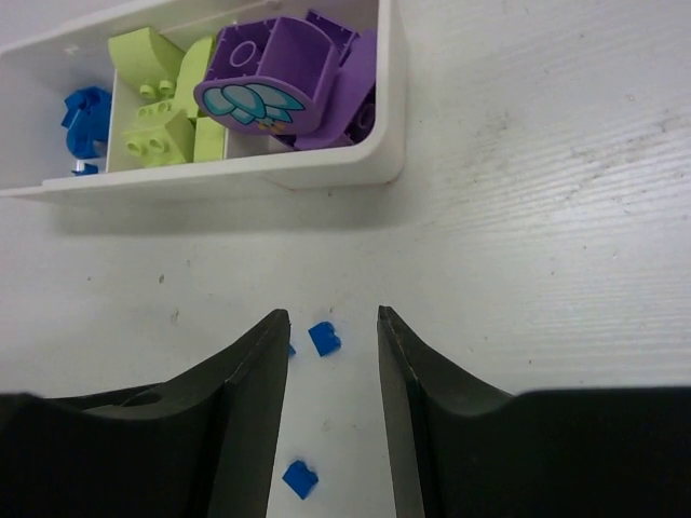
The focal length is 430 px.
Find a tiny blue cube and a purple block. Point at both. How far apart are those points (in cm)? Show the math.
Tiny blue cube: pixel (298, 477), depth ≈ 22.1 cm
Purple block: pixel (267, 85), depth ≈ 16.7 cm
Difference across the image ≈ 18.1 cm
Depth difference = 22.1 - 16.7 = 5.4 cm
Distance = sqrt(difference across the image^2 + depth difference^2) = sqrt(18.1^2 + 5.4^2) = 18.9 cm
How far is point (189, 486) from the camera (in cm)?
6.1
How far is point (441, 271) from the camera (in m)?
0.206
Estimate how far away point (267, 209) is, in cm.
24.8
